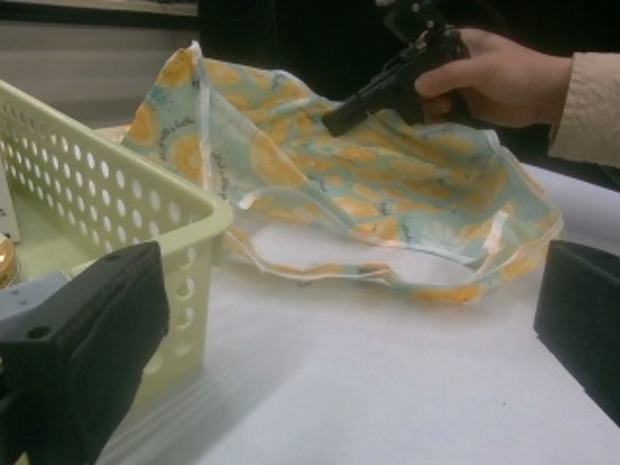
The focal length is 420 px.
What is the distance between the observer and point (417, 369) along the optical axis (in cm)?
21.9

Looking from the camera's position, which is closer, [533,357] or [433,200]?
[533,357]

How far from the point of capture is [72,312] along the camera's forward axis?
0.064m

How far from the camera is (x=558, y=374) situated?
22.7 centimetres

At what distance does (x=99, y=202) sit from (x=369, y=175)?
9.36 inches

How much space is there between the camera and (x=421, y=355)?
228 millimetres

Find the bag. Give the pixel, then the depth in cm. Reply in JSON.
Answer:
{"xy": [365, 194], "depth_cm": 37.9}

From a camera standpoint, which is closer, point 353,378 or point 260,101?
point 353,378

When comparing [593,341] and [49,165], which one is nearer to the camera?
[593,341]

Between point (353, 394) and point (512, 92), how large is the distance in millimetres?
287

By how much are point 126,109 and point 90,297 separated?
5.806ft

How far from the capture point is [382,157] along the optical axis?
1.277ft

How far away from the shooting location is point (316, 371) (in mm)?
210

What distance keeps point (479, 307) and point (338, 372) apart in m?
0.117

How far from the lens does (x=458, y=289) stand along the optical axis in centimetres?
26.2

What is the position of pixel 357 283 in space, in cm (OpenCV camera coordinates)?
(3.1, 3.4, 27.8)

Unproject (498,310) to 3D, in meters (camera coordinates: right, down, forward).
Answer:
(0.122, 0.051, 0.271)

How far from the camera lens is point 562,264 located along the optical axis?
87 millimetres

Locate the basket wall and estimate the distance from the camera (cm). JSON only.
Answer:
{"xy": [113, 194], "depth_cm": 21.7}
